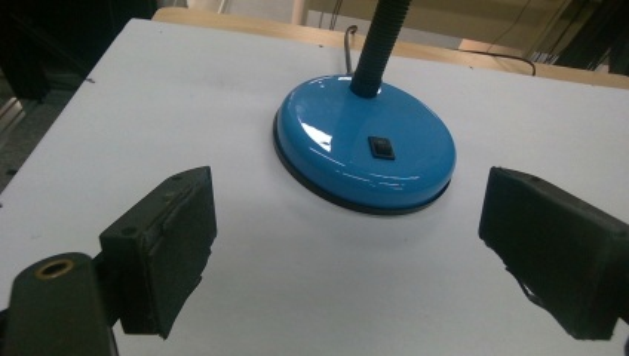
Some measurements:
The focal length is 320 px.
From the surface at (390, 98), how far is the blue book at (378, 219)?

I'd need a view that shows the blue book, and this one doesn't.

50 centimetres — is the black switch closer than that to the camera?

Yes.

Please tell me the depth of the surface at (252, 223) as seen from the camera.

18.7 centimetres.

